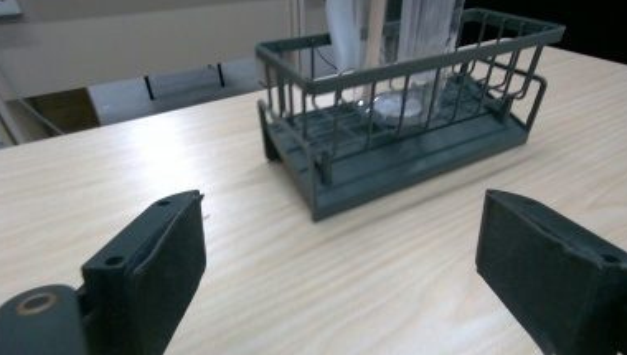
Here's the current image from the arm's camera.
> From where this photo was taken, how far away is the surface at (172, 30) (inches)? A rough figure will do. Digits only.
55
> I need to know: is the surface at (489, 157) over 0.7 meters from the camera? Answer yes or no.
No
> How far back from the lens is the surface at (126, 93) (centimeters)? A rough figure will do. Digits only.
208
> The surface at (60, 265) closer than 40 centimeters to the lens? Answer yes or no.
Yes
